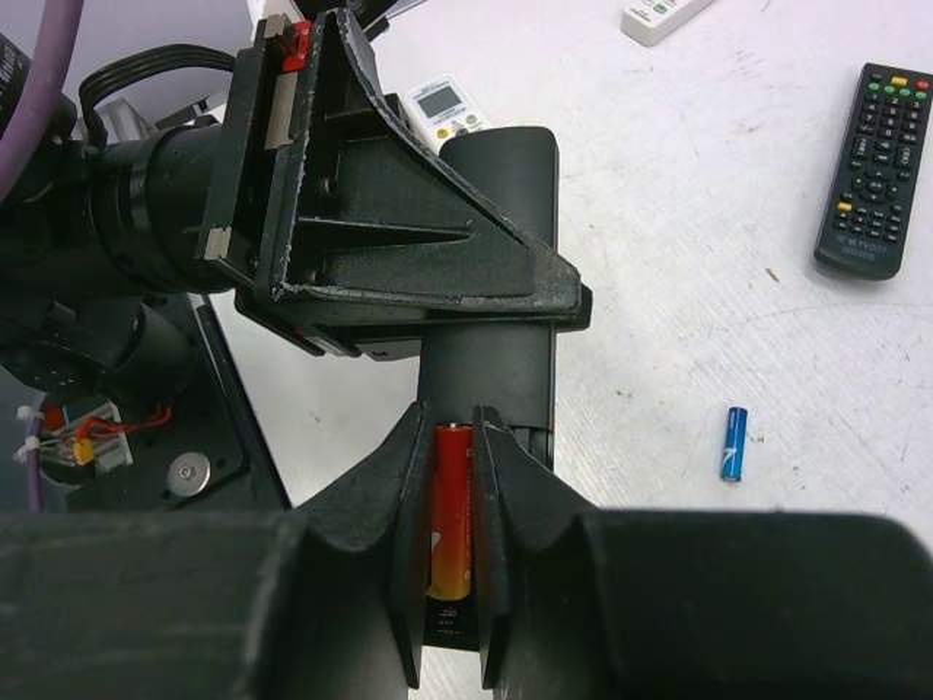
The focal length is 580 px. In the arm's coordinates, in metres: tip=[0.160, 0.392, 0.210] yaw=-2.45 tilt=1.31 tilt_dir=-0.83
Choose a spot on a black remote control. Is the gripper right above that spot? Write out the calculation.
Black remote control: at (499, 183)
Where the gripper would land: (454, 425)
Error right in the image ≈ 0.014 m
Error up in the image ≈ 0.072 m
Image right, in the arm's axes = (cos(yaw), sin(yaw)) = (cos(-2.45), sin(-2.45)) = (-0.770, -0.638)
Image up, in the arm's axes = (-sin(yaw), cos(yaw)) = (0.638, -0.770)
Move = error right * image right + error up * image up = 0.014 * (-0.770, -0.638) + 0.072 * (0.638, -0.770) = (0.035, -0.064) m
Goal = tip + move = (0.160, 0.392) + (0.035, -0.064) = (0.195, 0.328) m
Distance to move = sqrt(0.035^2 + (-0.064)^2) = 0.073 m
Lined up (within 0.02 m)? 0.073 >= 0.02, so no
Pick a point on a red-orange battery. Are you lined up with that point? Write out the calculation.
Red-orange battery: at (449, 511)
Where the gripper would land: (454, 425)
Error right in the image ≈ 0.001 m
Error up in the image ≈ -0.024 m
Image right, in the arm's axes = (cos(yaw), sin(yaw)) = (cos(-2.45), sin(-2.45)) = (-0.770, -0.638)
Image up, in the arm's axes = (-sin(yaw), cos(yaw)) = (0.638, -0.770)
Move = error right * image right + error up * image up = 0.001 * (-0.770, -0.638) + (-0.024) * (0.638, -0.770) = (-0.016, 0.018) m
Goal = tip + move = (0.160, 0.392) + (-0.016, 0.018) = (0.144, 0.410) m
Distance to move = sqrt((-0.016)^2 + 0.018^2) = 0.024 m
Lined up (within 0.02 m)? 0.024 >= 0.02, so no
